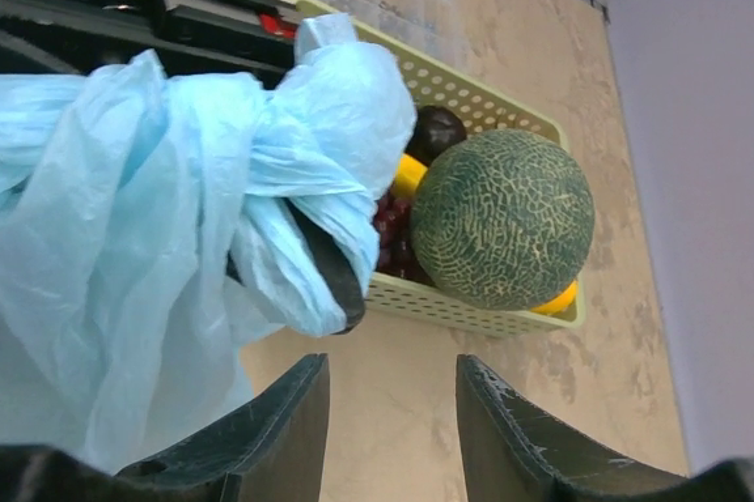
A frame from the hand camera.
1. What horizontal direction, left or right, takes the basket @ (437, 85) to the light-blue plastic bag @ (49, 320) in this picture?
left
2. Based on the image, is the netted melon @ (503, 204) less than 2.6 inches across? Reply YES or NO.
NO
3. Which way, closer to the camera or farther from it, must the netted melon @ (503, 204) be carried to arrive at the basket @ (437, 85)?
farther
